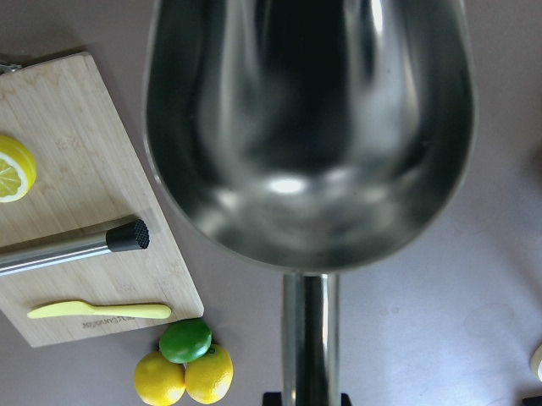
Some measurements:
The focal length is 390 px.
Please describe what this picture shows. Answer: A shiny metal scoop-like object is seen close to the camera above a grey surface, with a wooden board holding a cut lemon, a black-tipped metal rod and a yellow knife on the left, and two yellow fruits and a green one nearby.
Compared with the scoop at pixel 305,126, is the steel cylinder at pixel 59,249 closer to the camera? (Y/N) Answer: N
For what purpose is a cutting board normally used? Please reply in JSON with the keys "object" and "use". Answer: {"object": "cutting board", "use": "providing a surface on which to cut food"}
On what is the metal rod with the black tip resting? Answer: On the wooden board.
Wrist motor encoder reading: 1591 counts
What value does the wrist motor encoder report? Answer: The wrist motor encoder reports 1591 counts.
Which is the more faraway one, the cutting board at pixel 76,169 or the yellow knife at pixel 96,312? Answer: the yellow knife
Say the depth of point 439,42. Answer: approx. 14.4 cm
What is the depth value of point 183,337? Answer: approx. 48.6 cm
